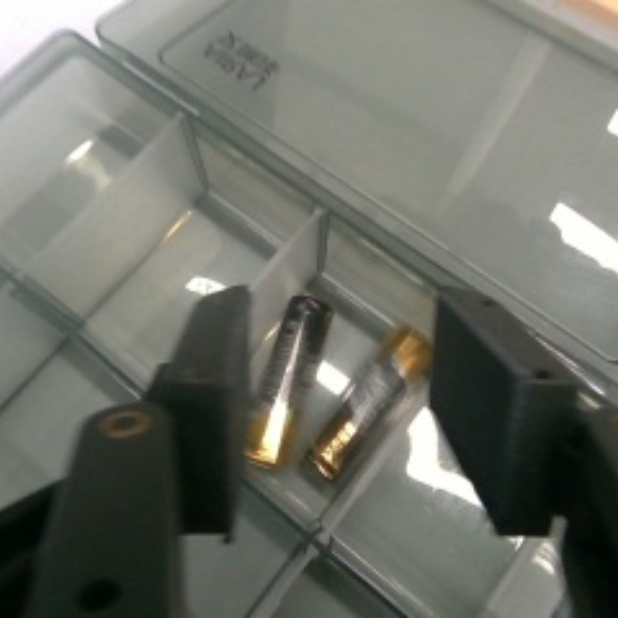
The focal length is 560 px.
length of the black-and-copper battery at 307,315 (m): 0.05
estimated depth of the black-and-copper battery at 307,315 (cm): 16
